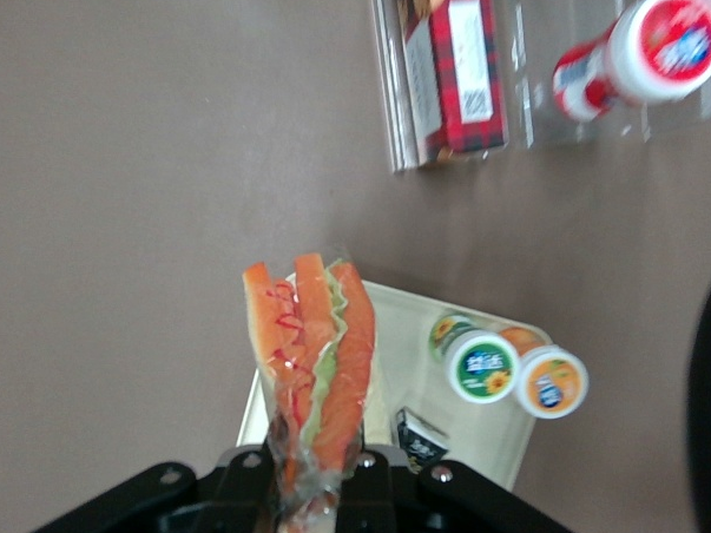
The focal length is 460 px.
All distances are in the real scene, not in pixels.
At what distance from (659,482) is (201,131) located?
555 millimetres

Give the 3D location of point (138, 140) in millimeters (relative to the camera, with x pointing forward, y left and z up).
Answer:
(383, 185, 107)

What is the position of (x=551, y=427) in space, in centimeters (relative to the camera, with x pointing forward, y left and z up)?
(44.1, -19.0, -15.7)

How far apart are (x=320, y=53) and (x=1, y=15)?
259mm

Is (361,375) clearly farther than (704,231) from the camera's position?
No

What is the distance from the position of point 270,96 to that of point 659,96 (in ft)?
0.921

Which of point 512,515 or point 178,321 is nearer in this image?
point 512,515

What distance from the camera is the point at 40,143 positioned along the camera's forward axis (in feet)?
1.241

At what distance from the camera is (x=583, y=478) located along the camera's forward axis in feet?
1.477

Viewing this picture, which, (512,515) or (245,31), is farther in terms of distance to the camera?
(245,31)

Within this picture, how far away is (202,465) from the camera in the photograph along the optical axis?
0.425 metres

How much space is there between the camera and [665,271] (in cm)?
42.7

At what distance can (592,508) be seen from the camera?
1.495 feet

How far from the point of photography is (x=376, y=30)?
0.383 meters

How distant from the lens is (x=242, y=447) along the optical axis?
0.120 m

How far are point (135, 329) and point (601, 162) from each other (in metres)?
0.447

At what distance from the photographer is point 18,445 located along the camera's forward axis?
0.412 metres

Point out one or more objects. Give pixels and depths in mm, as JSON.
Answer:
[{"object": "sandwich", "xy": [311, 372], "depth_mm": 155}]
